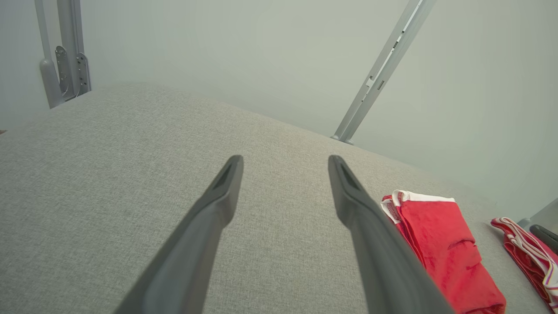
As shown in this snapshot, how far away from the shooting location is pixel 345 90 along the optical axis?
780 mm

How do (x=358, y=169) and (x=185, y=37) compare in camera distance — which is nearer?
(x=358, y=169)

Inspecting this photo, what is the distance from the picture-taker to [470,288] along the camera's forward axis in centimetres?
23.6

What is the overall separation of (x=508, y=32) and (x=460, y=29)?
0.535 feet

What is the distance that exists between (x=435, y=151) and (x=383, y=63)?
0.467m

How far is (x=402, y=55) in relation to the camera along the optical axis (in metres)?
0.708

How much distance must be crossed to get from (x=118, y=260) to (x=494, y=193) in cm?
143.7

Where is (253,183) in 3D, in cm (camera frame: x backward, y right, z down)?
(-30.4, -3.7, 5.0)

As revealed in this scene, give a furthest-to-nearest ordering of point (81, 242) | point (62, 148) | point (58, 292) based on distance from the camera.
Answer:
point (62, 148), point (81, 242), point (58, 292)

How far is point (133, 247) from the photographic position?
7.68 inches

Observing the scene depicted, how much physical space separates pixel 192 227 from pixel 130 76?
93.2cm

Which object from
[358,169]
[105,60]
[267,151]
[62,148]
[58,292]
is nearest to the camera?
[58,292]

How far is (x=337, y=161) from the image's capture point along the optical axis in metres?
0.097

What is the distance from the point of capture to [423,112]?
31.95 inches

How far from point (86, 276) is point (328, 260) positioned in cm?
23.6

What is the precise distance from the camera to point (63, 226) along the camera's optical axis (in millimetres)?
187

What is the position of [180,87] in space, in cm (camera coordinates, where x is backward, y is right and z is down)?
(-79.0, -37.6, -23.5)

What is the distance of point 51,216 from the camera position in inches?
7.46

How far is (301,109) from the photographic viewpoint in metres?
0.826

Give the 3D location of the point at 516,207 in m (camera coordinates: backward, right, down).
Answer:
(-0.999, 1.182, 0.296)

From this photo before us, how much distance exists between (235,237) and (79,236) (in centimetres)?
14.6

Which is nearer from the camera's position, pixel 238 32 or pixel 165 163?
pixel 165 163

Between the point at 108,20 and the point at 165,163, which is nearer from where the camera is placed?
the point at 165,163
